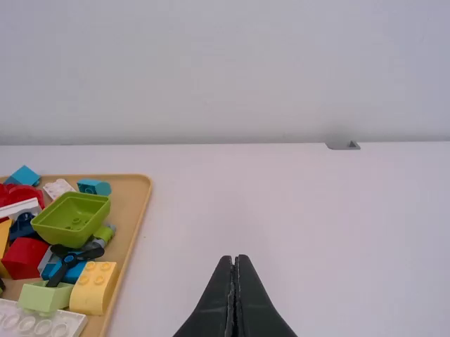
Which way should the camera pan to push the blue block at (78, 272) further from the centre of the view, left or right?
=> Right
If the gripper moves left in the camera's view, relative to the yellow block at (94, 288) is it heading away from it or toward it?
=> Toward it
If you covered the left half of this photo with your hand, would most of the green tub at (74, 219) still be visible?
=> No
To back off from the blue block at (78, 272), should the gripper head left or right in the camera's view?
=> Right
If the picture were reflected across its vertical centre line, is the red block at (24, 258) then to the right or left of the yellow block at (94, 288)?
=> Right
